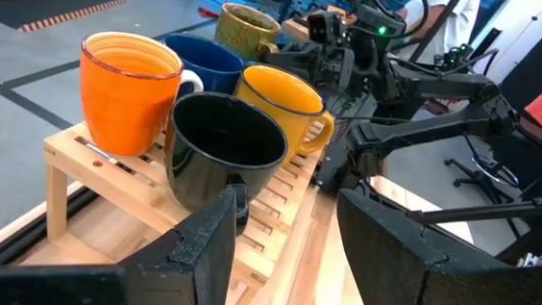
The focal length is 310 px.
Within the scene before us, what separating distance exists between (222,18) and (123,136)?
27.7 cm

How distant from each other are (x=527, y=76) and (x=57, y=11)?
5173 mm

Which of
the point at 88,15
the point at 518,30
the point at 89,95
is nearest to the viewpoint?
the point at 89,95

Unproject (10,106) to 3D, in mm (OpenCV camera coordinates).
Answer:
(-1481, -262, 1687)

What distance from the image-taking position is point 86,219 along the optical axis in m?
0.44

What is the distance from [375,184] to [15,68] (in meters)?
2.33

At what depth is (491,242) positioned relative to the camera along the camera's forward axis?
2.66 meters

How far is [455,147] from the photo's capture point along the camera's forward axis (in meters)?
4.13

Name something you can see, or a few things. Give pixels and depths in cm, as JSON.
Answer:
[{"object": "black mug", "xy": [224, 151], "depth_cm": 32.6}]

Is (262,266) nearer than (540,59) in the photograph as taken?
Yes

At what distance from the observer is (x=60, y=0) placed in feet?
9.82

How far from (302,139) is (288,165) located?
0.05 metres

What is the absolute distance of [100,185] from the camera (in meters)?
0.30

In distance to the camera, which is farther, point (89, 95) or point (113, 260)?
point (113, 260)

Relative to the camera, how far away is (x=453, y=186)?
3244 millimetres

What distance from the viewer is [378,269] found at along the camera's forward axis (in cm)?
7.9

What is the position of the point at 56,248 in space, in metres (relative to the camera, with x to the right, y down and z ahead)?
(-0.278, 0.124, 0.389)

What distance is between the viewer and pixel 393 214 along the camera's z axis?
8.5cm
